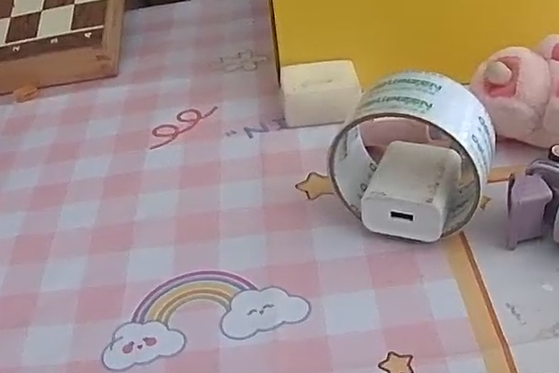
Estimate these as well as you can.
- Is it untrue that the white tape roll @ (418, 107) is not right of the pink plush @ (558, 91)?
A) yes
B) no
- B)
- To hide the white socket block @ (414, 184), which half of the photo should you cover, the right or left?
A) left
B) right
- B)
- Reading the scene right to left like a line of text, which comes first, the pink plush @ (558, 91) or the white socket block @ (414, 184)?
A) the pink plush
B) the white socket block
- A)
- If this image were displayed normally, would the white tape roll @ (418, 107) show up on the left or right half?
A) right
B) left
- A)
